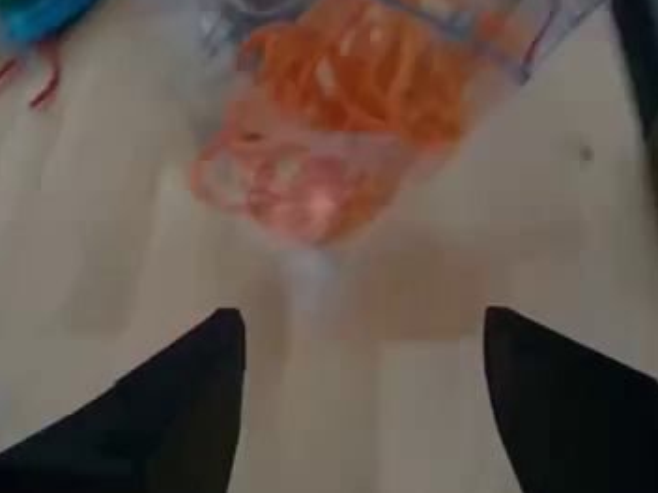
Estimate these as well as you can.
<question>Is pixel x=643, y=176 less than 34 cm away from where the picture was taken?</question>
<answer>yes</answer>
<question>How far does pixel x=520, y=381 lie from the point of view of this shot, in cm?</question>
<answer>roughly 9.2 cm</answer>
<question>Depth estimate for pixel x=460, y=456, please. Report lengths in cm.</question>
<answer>roughly 23.2 cm</answer>
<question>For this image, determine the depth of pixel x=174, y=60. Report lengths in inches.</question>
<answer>roughly 15.5 in</answer>
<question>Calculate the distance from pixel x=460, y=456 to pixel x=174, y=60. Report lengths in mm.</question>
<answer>roughly 300 mm</answer>
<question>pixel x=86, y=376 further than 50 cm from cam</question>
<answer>no</answer>
